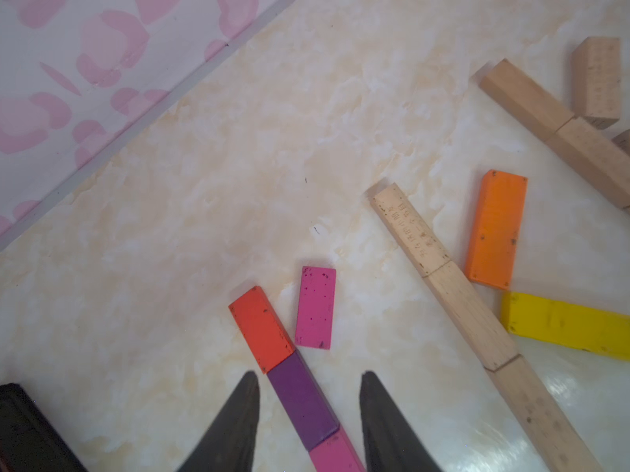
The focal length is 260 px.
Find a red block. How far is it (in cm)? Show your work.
Pixel: (260, 327)
Endpoints: (244, 338), (279, 320)
Size in the image = √((279 − 244)² + (338 − 320)²) = 39 px
Real size ≈ 3.2 cm
Depth = focal length × real size ÷ size in the image = 260 × 3.2 ÷ 39 = 21.3 cm
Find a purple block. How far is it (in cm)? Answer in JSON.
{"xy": [301, 404], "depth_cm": 20.5}
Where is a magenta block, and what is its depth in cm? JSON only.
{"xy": [334, 453], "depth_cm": 19.5}
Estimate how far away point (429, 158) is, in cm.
24.5
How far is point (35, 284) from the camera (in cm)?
27.5
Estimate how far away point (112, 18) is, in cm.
24.5
